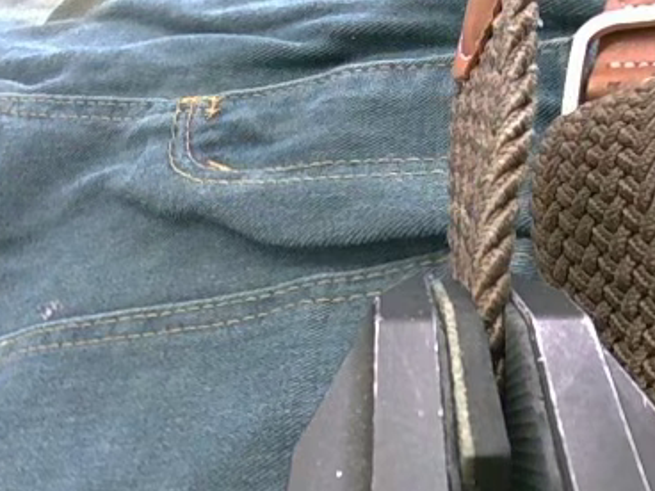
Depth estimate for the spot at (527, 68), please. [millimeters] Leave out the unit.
85
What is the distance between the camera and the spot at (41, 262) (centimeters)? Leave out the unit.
25.6
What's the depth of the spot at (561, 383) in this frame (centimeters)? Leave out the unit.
6.5
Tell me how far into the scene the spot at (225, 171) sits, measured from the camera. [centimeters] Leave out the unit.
22.9
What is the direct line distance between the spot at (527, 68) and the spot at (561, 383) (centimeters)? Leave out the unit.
4.1
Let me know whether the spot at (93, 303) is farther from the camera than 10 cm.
Yes
